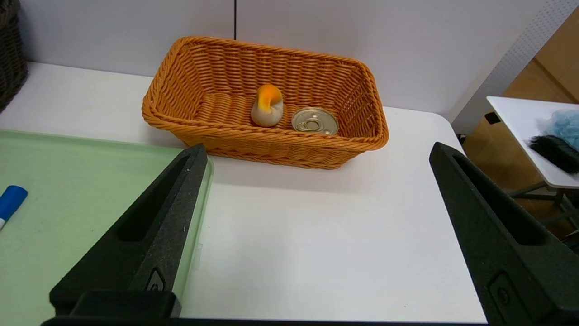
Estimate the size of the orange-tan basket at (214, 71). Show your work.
Physical size: about 29.5 cm
Opposite edges: (150, 87), (385, 121)
Apparent size = sqrt((385 - 150)^2 + (121 - 87)^2) = 237 px
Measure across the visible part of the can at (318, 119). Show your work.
Physical size: about 6.5 cm
Opposite edges: (292, 117), (337, 122)
Apparent size = sqrt((337 - 292)^2 + (122 - 117)^2) = 45 px
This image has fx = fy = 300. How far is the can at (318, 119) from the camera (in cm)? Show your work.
Distance = focal length * physical size / apparent size = 300 * 6.5 / 45 = 43.3 cm
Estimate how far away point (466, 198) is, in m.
0.10
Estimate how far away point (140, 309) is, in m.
0.06
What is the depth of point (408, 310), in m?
0.31
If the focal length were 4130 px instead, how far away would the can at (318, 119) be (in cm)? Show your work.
Distance = focal length * physical size / apparent size = 4130 * 6.5 / 45 = 596.6 cm
